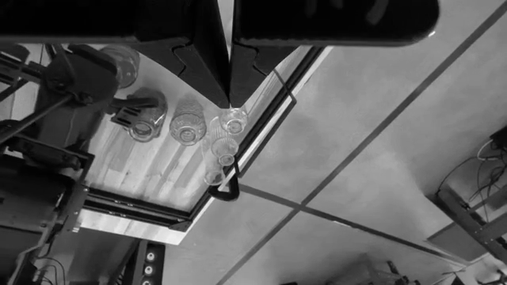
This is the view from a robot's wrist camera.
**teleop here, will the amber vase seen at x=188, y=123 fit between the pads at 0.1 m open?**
yes

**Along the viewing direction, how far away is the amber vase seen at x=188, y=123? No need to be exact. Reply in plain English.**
It's roughly 0.49 m from the lens.

